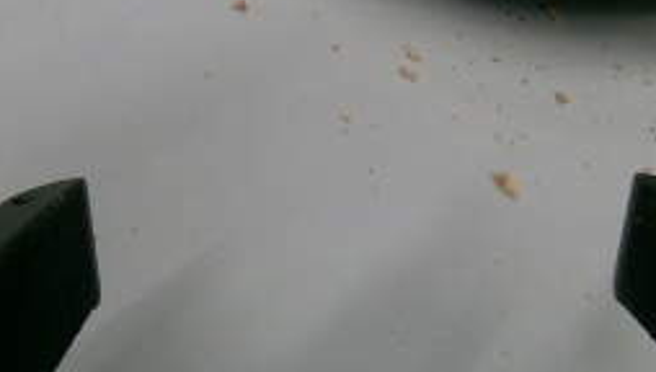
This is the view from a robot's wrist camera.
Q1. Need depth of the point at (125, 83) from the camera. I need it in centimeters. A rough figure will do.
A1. About 15 centimeters from the camera.

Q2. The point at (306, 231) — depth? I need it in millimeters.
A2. I'd estimate 130 millimeters.

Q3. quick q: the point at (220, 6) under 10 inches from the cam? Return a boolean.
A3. True

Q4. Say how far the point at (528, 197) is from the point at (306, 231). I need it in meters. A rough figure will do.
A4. That's roughly 0.06 meters.

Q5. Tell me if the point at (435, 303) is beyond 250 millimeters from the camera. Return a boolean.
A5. False

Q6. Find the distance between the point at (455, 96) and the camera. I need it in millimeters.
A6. Estimated at 156 millimeters.

